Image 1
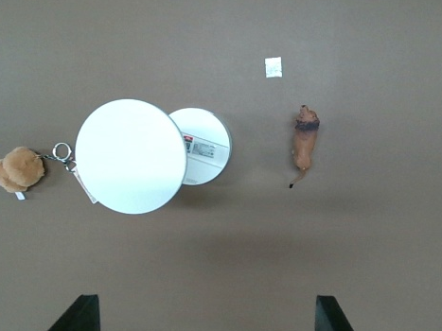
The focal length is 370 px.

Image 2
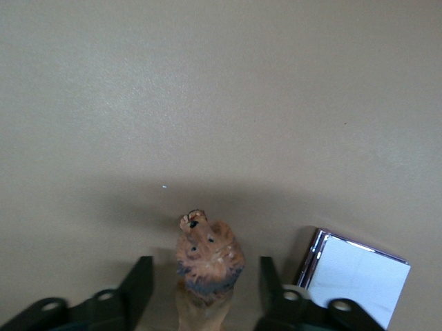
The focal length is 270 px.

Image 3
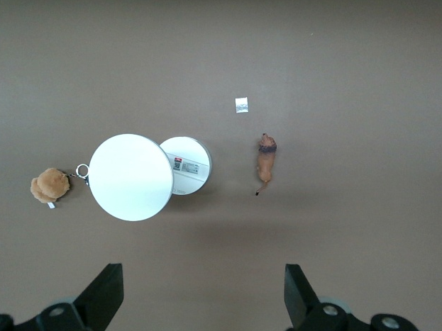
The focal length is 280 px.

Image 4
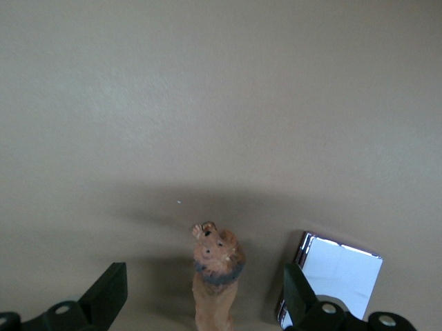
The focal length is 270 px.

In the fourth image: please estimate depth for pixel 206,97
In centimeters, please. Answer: 21.8
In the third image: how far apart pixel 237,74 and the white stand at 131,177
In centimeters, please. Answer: 31.6
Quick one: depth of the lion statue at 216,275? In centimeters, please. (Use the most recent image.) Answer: 15.8
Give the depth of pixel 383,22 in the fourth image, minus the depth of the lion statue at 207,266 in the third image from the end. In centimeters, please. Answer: 12.0
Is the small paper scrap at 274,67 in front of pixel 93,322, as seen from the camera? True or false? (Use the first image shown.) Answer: False
